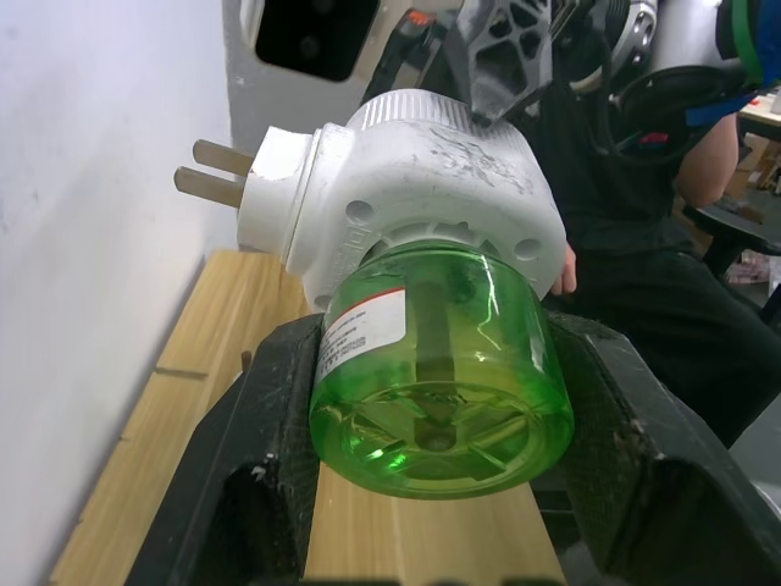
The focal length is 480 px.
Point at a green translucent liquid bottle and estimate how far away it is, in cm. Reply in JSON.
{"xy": [441, 402], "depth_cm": 6.9}
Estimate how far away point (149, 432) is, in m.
0.332
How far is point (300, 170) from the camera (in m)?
0.102
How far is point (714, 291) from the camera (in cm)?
88.2
